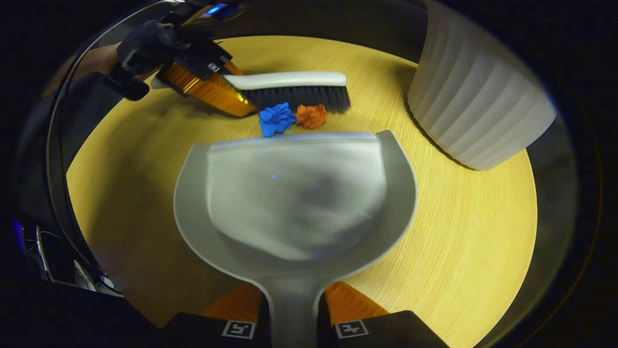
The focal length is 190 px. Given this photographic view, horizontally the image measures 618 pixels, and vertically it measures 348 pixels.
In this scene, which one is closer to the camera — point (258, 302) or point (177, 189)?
point (258, 302)

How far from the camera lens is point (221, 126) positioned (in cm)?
22.6

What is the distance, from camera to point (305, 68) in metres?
0.294

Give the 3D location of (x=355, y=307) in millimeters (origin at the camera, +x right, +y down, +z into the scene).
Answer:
(29, 82, 78)

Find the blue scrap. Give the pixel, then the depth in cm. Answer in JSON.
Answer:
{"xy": [275, 119], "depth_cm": 19.3}

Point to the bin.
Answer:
(474, 111)

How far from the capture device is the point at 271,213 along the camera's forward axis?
0.163m

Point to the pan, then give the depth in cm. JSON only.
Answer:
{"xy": [297, 200], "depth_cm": 16.9}

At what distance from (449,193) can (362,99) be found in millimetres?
186

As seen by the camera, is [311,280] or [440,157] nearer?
[311,280]

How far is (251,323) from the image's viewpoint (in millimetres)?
57

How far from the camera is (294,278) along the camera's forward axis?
0.352ft

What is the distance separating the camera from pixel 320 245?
14.7 centimetres

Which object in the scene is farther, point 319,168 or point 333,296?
point 319,168

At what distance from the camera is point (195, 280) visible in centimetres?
13.5

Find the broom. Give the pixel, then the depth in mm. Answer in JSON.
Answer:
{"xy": [291, 91], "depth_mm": 197}

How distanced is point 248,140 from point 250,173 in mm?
41

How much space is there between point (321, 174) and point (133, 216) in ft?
0.828

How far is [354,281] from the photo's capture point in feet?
0.462

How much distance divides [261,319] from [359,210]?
0.412ft

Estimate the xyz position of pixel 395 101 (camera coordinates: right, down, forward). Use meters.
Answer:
(0.136, -0.130, 0.253)
